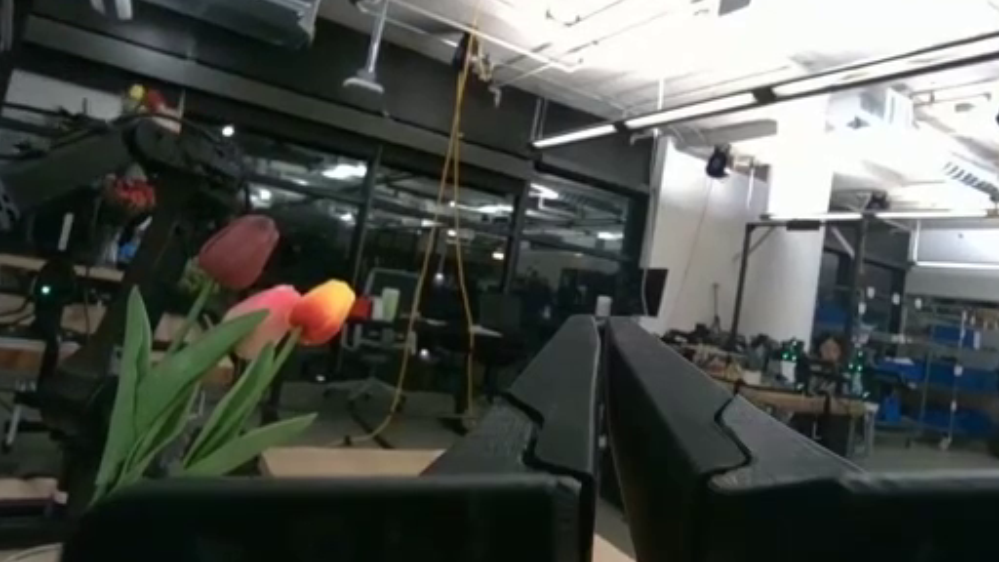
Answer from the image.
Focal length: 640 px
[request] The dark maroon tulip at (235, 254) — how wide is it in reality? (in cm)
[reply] Something like 5 cm.
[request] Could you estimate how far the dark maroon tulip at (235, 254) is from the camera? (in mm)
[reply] 378 mm or so.
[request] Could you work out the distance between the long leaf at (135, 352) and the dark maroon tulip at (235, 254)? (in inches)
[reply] It comes to 3 in.
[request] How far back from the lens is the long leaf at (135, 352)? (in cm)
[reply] 36 cm, roughly.
